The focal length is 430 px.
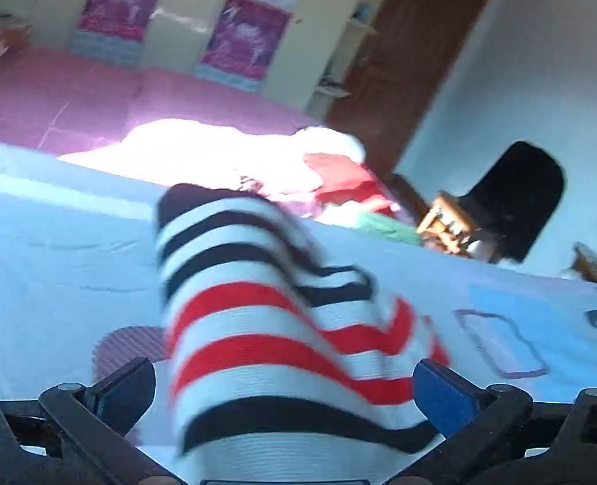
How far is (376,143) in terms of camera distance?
3.484m

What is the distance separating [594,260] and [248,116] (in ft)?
6.375

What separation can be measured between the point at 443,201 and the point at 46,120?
86.60 inches

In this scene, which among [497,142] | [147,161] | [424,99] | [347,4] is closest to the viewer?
[147,161]

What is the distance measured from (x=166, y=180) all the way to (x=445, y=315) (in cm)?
75.2

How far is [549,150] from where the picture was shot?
8.096 feet

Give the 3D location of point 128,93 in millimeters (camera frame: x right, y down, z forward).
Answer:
(-632, -568, 1472)

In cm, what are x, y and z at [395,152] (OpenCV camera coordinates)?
(83.0, -77.6, 360.5)

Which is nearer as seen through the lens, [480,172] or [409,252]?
[409,252]

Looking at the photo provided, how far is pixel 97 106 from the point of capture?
4.208ft

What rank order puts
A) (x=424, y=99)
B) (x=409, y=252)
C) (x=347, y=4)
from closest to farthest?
(x=409, y=252), (x=347, y=4), (x=424, y=99)

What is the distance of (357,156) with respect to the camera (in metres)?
1.627

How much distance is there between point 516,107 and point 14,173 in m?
3.118

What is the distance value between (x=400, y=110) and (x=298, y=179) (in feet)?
7.895

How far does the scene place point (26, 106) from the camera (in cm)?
108.3

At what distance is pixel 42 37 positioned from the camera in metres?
1.876

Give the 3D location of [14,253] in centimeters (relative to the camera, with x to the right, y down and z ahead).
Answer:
(-21.2, 0.6, 27.2)

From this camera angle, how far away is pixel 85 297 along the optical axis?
0.276 metres

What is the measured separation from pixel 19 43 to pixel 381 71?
2524 millimetres

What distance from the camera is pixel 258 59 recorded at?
239.0 centimetres

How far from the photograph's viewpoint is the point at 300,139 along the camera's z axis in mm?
1589

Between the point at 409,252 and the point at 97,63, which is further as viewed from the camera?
the point at 97,63

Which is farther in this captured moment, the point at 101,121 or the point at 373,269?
the point at 101,121
